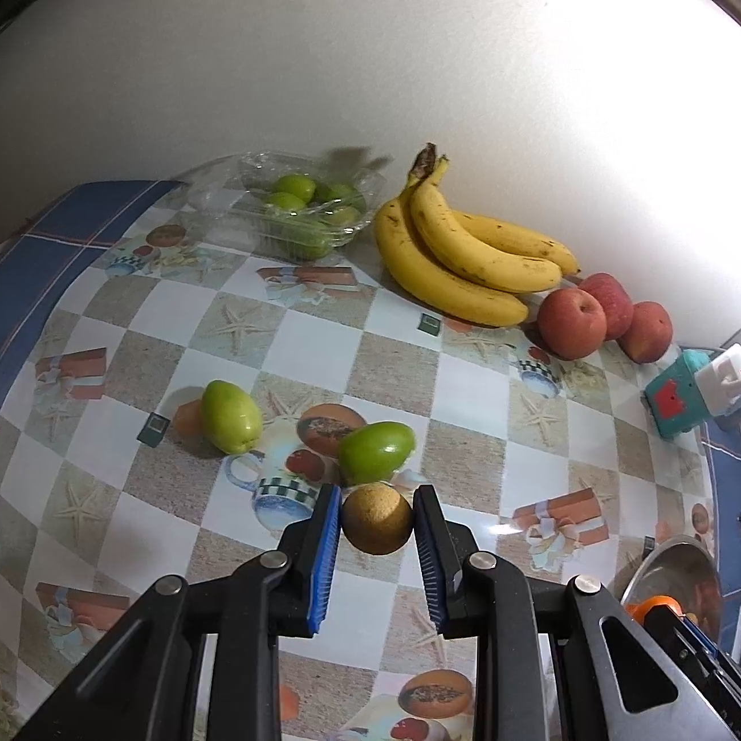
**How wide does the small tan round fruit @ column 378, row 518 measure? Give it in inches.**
1.0 in.

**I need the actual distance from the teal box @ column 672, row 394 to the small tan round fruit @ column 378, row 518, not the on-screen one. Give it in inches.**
15.1 in.

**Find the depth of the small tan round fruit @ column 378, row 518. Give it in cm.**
10.7 cm.

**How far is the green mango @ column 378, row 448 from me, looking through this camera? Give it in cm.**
20.9 cm.

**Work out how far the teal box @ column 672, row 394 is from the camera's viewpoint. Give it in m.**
0.286 m.

